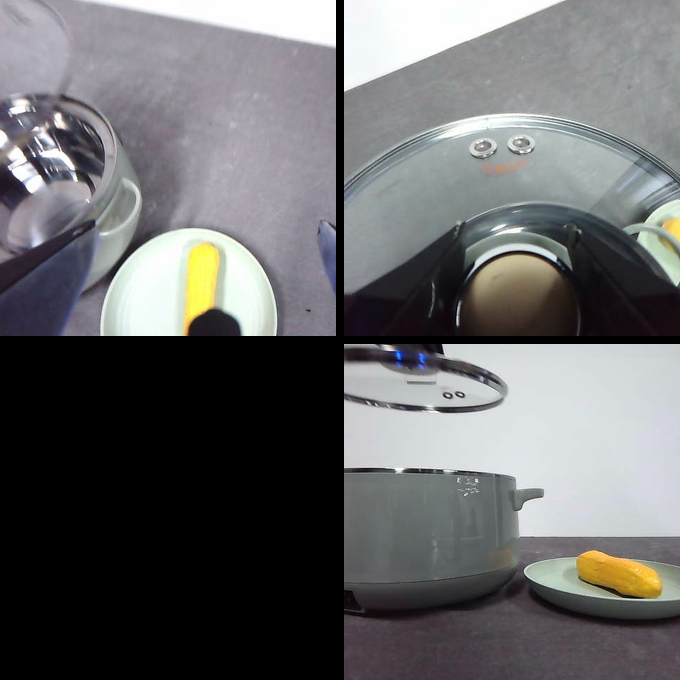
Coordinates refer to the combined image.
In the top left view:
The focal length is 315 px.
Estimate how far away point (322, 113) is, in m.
0.560
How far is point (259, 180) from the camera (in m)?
0.484
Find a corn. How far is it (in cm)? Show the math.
Pixel: (201, 276)
Endpoints: (185, 288), (215, 290)
Span in pixels = sqrt((215 - 185)^2 + (290 - 288)^2) = 30 px
Physical span: about 3.5 cm
Distance from the camera = focal length * physical span / span in pixels = 315 * 3.5 / 30 = 36.8 cm
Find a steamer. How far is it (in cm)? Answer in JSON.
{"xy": [116, 203], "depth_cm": 33.9}
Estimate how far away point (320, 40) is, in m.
0.673
